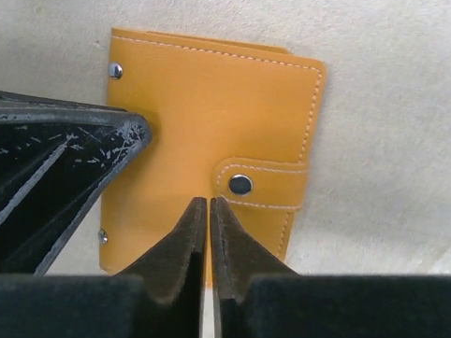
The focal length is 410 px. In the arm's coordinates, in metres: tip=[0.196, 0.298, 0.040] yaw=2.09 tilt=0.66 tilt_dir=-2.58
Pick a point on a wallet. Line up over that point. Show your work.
Wallet: pixel (225, 94)
Where the gripper would land: (210, 191)
Gap right in the image ≈ 0.007 m
Gap up in the image ≈ 0.040 m
Image right, in the arm's axes = (cos(yaw), sin(yaw)) = (cos(2.09), sin(2.09)) = (-0.496, 0.868)
Image up, in the arm's axes = (-sin(yaw), cos(yaw)) = (-0.868, -0.496)
Move = gap right · image right + gap up · image up = 0.007 · (-0.496, 0.868) + 0.040 · (-0.868, -0.496) = (-0.038, -0.014) m
Goal = tip + move = (0.196, 0.298) + (-0.038, -0.014) = (0.158, 0.284) m
Distance to move = √((-0.038)² + (-0.014)²) = 0.040 m
Already lined up (within 0.02 m)? 0.040 ≥ 0.02, so no
